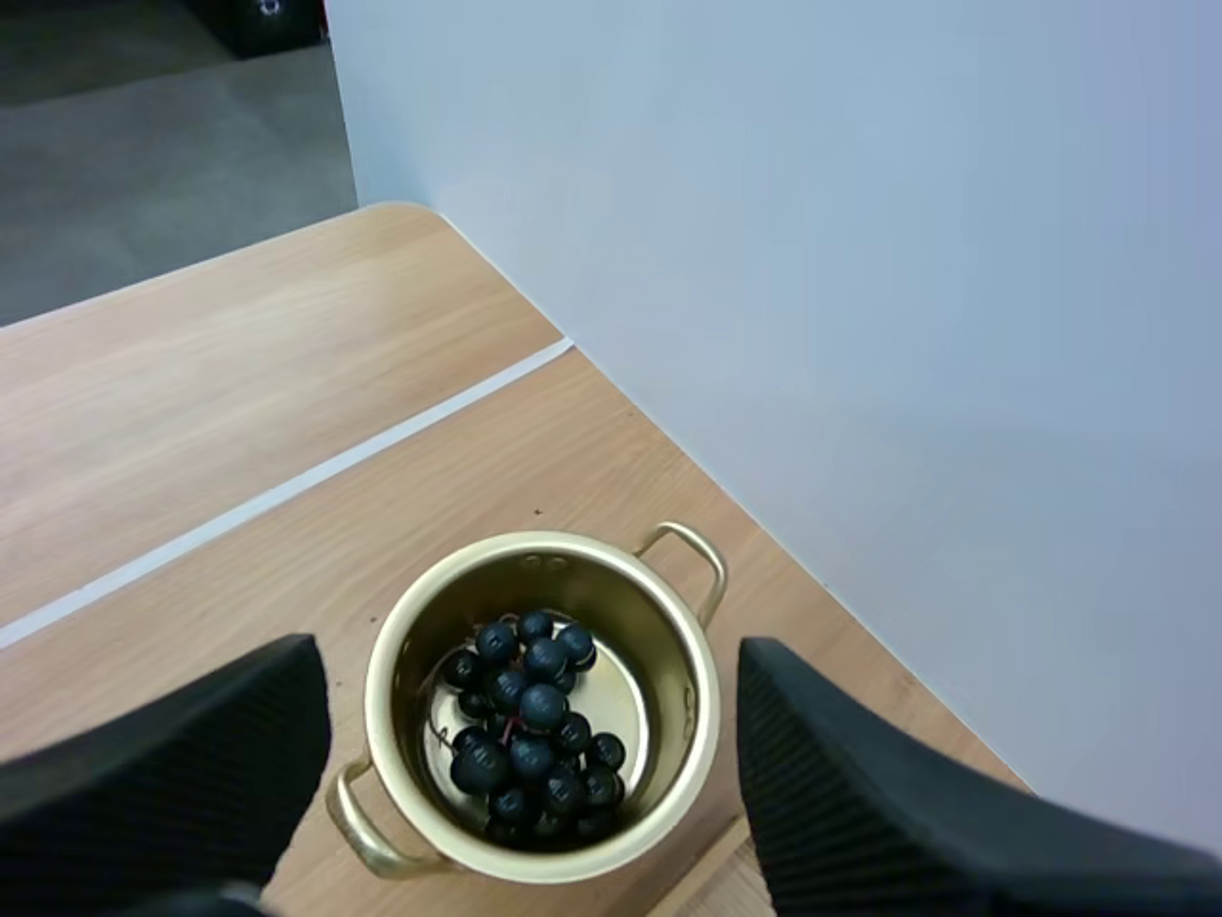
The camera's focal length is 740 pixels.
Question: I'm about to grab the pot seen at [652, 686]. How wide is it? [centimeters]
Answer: Roughly 16 centimeters.

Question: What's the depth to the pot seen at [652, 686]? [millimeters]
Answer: Roughly 404 millimeters.

